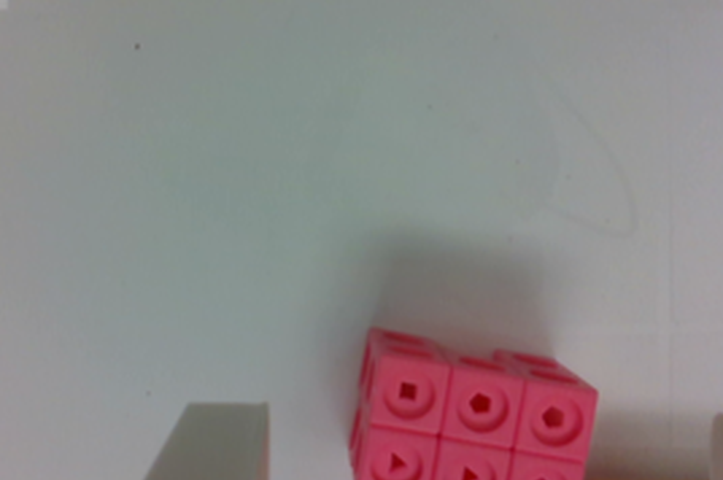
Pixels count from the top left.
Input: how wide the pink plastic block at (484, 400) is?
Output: The pink plastic block at (484, 400) has a width of 2cm.
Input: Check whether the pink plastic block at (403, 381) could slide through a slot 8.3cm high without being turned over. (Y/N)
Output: Y
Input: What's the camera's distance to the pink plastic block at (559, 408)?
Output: Along the camera's viewing axis, the pink plastic block at (559, 408) is 22cm out.
